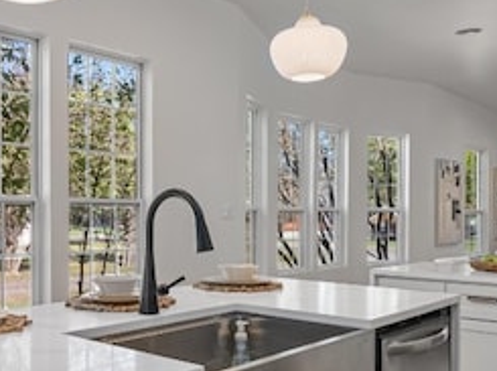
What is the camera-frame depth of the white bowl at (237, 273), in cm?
259.2
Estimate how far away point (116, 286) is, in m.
2.182
